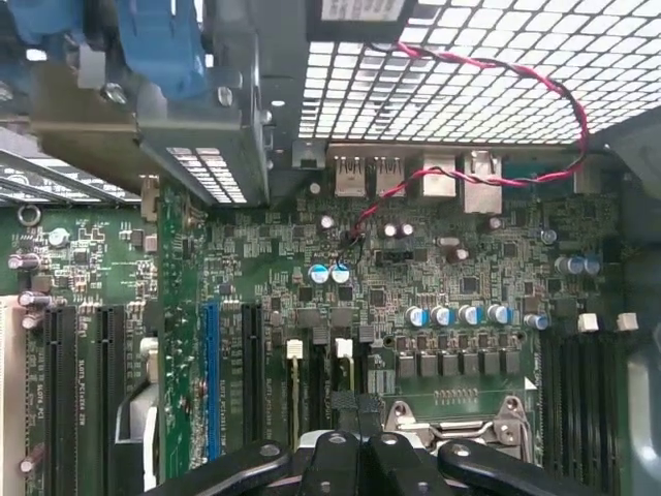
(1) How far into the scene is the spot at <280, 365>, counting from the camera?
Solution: The spot at <280, 365> sits about 19 centimeters away.
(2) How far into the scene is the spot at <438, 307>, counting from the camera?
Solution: The spot at <438, 307> sits about 19 centimeters away.
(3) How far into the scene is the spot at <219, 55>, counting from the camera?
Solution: The spot at <219, 55> sits about 8 centimeters away.
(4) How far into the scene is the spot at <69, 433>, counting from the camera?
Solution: The spot at <69, 433> sits about 17 centimeters away.
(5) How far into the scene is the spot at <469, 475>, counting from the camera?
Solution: The spot at <469, 475> sits about 10 centimeters away.
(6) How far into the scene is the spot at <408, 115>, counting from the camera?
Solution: The spot at <408, 115> sits about 13 centimeters away.
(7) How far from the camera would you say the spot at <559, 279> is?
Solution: It's 20 centimeters away.
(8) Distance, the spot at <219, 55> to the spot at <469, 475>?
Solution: It comes to 11 centimeters.
